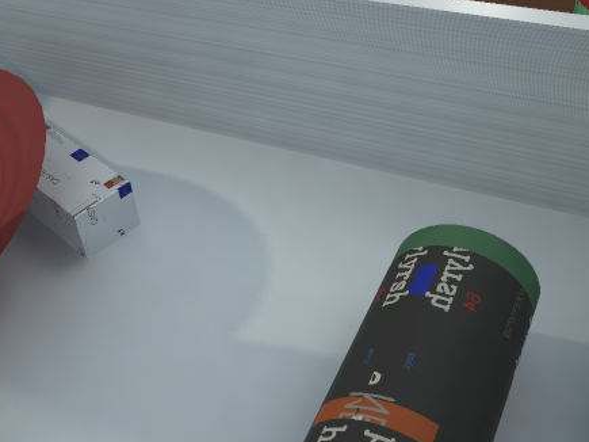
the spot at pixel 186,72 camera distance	53.4cm
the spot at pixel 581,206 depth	48.2cm
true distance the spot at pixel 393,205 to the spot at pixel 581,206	10.4cm
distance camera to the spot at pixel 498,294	36.4cm
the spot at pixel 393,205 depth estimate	50.0cm
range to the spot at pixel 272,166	53.3cm
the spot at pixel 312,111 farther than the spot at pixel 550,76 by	7.9cm
